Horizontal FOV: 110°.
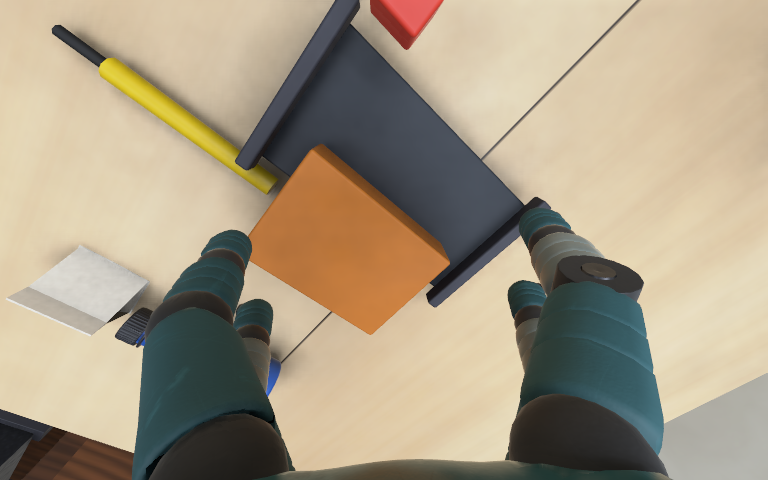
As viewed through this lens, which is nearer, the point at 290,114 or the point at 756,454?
the point at 290,114

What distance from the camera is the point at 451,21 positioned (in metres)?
0.178

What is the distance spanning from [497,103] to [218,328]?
0.719 ft

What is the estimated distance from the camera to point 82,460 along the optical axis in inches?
26.33

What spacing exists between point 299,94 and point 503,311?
10.58 inches

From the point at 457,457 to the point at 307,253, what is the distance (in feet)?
1.361

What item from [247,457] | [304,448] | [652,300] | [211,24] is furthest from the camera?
[304,448]

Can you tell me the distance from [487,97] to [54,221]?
0.363 metres

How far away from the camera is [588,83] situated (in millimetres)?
196

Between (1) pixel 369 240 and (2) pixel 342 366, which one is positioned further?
(2) pixel 342 366

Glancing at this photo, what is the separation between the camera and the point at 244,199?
225mm

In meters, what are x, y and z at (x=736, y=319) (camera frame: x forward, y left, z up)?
(0.301, -0.389, -0.088)

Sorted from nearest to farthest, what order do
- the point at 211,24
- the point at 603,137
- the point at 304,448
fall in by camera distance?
the point at 211,24
the point at 603,137
the point at 304,448

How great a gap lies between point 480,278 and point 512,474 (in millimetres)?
247

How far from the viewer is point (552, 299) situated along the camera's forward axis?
66 millimetres

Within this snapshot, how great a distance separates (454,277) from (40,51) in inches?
12.80

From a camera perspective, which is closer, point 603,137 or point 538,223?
point 538,223

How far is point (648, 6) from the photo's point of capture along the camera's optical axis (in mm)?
178

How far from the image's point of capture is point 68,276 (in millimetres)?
227

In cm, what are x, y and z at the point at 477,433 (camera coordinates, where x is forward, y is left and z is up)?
(38.0, -13.0, -26.9)

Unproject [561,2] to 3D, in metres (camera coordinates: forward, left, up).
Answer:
(0.175, -0.114, 0.153)

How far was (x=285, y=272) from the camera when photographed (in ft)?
0.632

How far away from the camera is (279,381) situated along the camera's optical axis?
321 millimetres
